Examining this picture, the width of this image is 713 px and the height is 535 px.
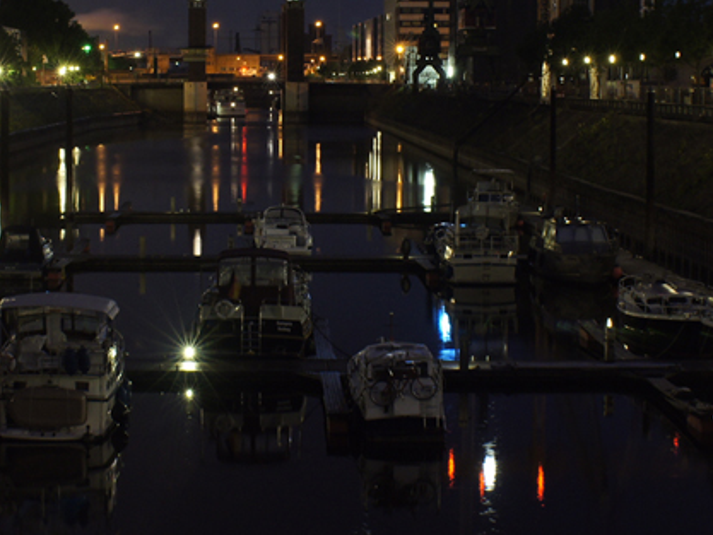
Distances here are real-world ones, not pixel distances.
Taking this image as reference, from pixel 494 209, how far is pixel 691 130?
54.8ft

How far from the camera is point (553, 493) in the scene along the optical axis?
26.5 meters

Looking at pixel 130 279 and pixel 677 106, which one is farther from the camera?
pixel 677 106

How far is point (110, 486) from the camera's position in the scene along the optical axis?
26.3m

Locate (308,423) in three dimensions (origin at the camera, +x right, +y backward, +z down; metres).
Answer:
(-1.22, -31.17, 3.84)

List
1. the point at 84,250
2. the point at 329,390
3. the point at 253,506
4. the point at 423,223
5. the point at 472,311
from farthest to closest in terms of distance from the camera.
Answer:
the point at 423,223
the point at 84,250
the point at 472,311
the point at 329,390
the point at 253,506

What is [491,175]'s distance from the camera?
78804 mm

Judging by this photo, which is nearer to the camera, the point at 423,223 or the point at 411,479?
the point at 411,479

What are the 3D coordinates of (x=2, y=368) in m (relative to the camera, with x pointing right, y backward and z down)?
(-8.05, -27.92, 2.30)

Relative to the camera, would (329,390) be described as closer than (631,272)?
Yes

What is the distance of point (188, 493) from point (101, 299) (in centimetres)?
702

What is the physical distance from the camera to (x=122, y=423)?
30243 millimetres

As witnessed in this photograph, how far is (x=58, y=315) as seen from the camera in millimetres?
29652

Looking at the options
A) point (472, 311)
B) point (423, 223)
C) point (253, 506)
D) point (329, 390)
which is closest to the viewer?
point (253, 506)

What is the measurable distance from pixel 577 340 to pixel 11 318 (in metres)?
19.2

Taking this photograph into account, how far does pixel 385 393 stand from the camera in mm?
28975

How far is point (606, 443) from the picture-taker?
29940mm

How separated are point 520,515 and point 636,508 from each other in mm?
2392

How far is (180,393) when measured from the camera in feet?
109

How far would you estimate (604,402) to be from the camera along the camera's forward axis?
33.3 metres

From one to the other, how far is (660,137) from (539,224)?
58.9 ft

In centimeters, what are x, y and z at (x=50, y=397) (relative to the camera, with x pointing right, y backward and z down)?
(-678, -2729, 287)

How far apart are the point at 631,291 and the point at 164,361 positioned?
602 inches
